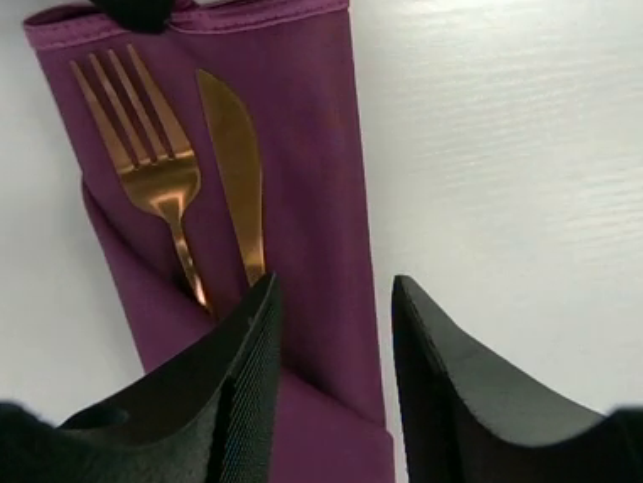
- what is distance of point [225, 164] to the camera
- About 220 millimeters.
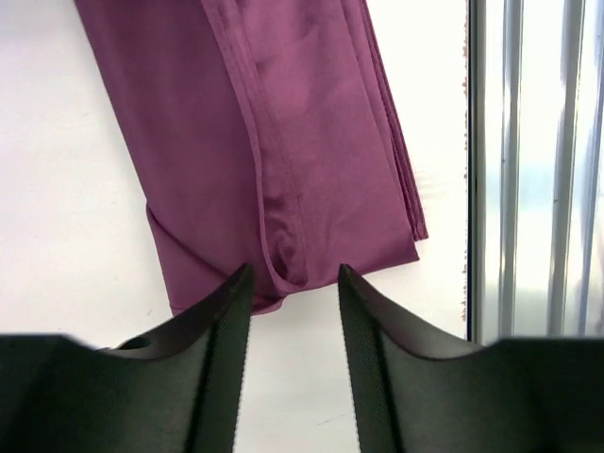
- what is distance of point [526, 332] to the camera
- About 238 millimeters.
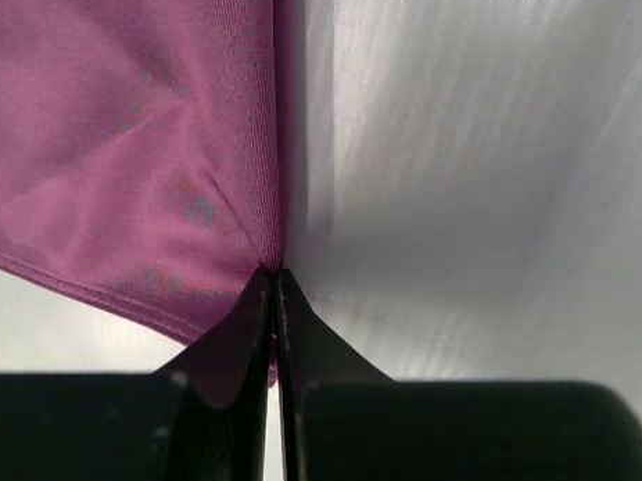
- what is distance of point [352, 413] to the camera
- About 33 millimeters.
